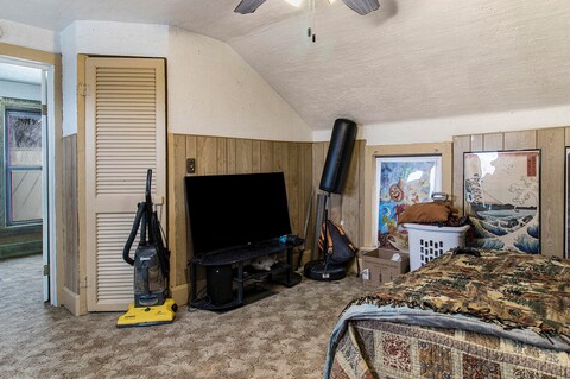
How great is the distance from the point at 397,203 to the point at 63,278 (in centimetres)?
322

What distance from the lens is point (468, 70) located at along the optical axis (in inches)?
111

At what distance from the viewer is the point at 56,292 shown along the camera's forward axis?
3466 mm

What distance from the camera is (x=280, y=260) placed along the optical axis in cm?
405

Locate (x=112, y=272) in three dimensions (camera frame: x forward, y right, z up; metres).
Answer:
(3.21, -1.42, -0.69)

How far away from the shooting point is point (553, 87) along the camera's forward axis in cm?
265

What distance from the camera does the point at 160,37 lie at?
126 inches

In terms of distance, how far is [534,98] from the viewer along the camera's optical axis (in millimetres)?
2822

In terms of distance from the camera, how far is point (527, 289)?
5.03 feet

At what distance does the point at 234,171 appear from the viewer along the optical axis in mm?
3739

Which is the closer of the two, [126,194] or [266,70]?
[126,194]

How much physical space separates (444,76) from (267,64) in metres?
1.68

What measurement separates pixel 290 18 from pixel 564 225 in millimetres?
2669

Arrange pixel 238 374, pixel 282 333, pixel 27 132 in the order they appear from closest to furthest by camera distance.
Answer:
1. pixel 238 374
2. pixel 282 333
3. pixel 27 132

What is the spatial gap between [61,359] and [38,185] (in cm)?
400

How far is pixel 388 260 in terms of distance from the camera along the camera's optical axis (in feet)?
11.6

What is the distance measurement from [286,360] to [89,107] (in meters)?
2.49

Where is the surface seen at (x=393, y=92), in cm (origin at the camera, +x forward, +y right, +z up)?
(341, 101, 90)

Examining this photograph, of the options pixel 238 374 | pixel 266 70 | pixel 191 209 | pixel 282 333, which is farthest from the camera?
pixel 266 70

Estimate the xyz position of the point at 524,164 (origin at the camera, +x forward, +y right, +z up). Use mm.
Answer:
(2957, 1965, 204)

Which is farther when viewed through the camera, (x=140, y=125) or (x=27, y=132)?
(x=27, y=132)

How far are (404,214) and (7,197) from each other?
523 cm

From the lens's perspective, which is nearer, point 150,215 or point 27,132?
point 150,215
